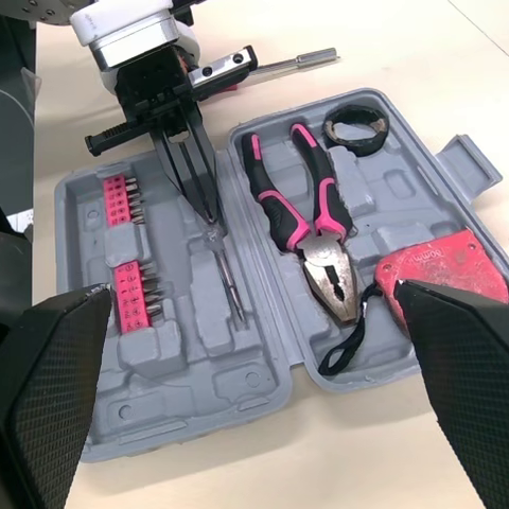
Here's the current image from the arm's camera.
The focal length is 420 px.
What's nearer the camera in this picture, the black tape roll at <352, 113> or the tool case at <192, 375>? tool case
2.1 cm of clearance, enough for the black tape roll at <352, 113>? Answer yes or no. No
